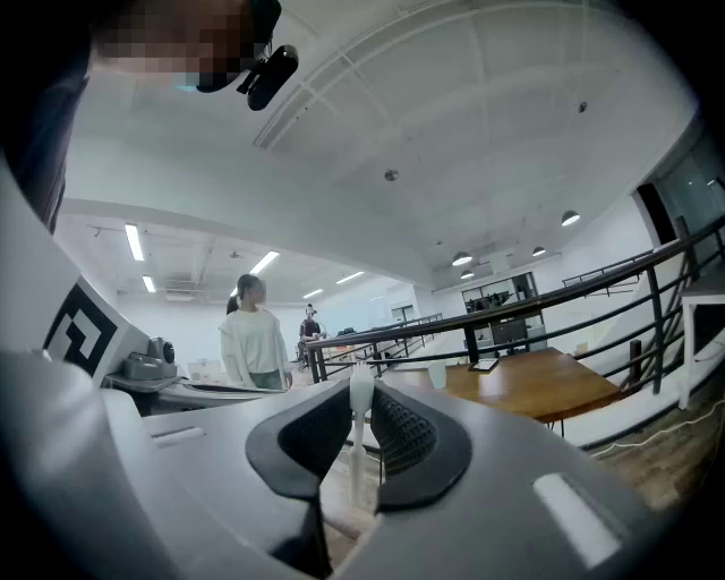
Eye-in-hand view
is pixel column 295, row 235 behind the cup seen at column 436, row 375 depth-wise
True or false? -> True
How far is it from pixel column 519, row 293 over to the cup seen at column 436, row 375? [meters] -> About 6.981 m
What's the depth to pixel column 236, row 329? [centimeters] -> About 106.7 cm
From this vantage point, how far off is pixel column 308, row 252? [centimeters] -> About 215.2 cm
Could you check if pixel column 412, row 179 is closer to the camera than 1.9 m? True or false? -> False
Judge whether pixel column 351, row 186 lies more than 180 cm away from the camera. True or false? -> True
